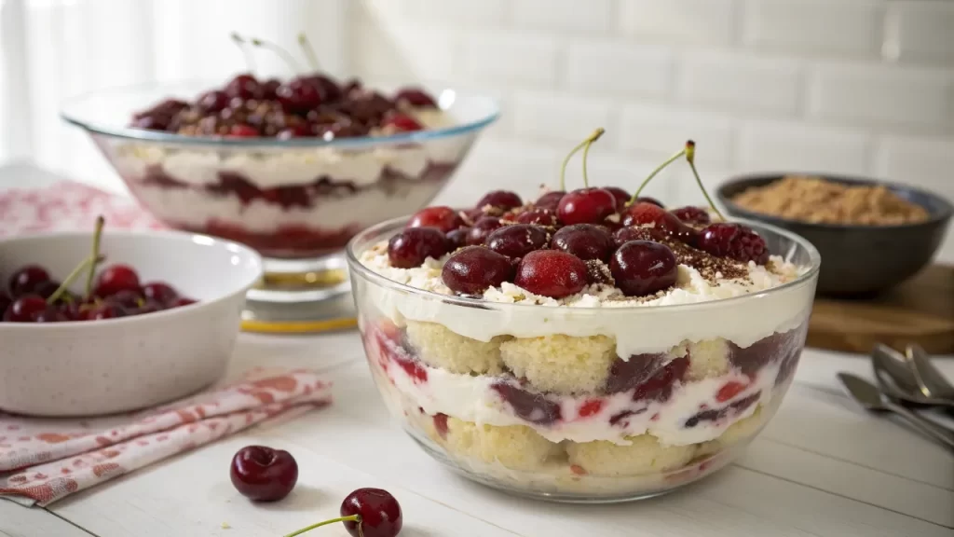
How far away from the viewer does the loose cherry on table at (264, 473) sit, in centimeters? It's about 57.9 cm away.
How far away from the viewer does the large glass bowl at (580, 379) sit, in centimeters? It's about 54.5 cm away.
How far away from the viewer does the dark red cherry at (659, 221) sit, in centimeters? It's about 61.1 cm away.
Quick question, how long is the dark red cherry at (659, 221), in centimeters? Best guess, 3.0 cm.
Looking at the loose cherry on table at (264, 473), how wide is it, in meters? 0.026 m wide.
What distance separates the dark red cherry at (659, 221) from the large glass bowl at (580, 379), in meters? roughly 0.095 m
